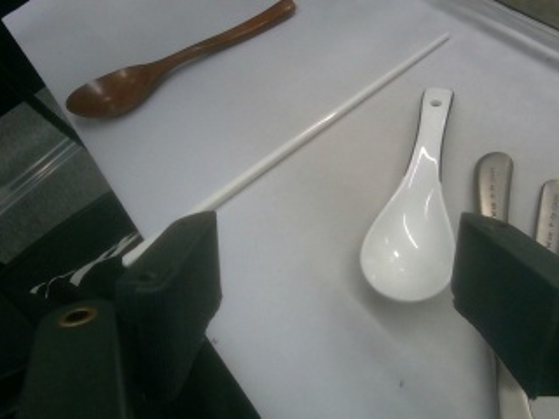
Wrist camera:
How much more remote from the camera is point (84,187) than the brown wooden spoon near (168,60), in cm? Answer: about 89.0 cm
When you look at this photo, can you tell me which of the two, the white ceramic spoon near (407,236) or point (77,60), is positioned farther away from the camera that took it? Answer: point (77,60)
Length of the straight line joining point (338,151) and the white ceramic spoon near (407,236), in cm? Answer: about 7.1 cm
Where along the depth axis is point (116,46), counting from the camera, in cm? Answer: about 32.5 cm
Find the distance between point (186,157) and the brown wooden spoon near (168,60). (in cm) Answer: about 8.7 cm
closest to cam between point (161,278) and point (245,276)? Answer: point (161,278)
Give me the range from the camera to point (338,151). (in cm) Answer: about 22.6 cm
